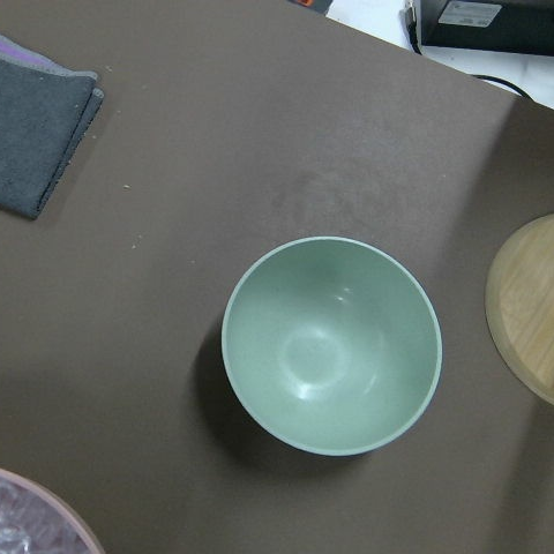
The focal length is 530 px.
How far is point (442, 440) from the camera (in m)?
0.365
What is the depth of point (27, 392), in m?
0.373
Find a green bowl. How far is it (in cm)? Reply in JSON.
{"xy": [332, 335], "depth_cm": 37.4}
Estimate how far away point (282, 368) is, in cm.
36.8
